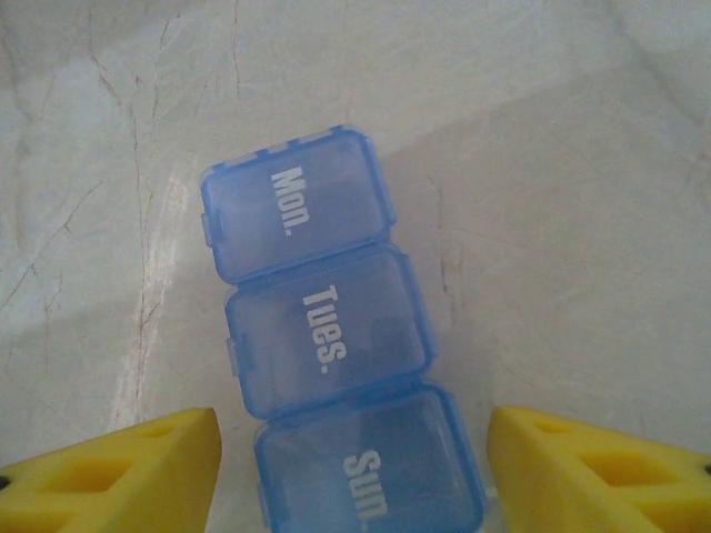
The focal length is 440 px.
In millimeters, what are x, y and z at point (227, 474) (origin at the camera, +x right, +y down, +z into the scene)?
(-30, 50, 104)

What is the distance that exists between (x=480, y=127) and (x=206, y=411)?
97 millimetres

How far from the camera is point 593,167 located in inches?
4.38

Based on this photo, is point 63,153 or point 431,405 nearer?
point 431,405

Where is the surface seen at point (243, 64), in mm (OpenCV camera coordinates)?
(-32, -61, 131)

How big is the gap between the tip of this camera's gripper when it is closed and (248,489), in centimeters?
3.3

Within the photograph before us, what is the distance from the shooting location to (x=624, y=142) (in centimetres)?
11.2

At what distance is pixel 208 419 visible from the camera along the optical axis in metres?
0.087

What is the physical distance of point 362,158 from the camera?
9.6 centimetres

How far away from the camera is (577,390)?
100 millimetres

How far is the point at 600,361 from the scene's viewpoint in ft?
0.330

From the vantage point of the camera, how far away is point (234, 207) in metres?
0.098

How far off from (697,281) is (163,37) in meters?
0.164

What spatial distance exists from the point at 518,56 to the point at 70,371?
14.9 centimetres

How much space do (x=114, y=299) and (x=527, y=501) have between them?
0.109m

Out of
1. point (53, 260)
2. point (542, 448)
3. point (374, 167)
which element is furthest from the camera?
point (53, 260)

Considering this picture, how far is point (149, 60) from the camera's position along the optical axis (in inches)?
5.32

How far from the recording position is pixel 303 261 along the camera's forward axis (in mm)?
93

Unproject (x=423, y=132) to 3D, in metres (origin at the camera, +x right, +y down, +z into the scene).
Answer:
(0.020, -0.037, 0.119)

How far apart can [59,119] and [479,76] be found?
127mm

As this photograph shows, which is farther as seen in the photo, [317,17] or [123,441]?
[317,17]

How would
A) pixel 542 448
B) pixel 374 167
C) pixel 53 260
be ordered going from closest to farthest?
pixel 542 448
pixel 374 167
pixel 53 260

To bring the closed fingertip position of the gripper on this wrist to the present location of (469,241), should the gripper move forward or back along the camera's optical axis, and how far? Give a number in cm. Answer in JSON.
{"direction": "forward", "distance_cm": 1.8}

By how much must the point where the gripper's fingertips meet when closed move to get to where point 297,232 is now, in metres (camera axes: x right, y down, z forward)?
(-0.013, -0.043, 0.001)

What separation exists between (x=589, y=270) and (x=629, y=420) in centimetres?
3.5

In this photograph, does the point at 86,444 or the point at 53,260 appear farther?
the point at 53,260

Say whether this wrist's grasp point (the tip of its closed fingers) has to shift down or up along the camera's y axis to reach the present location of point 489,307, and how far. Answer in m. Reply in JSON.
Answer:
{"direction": "up", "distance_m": 0.026}
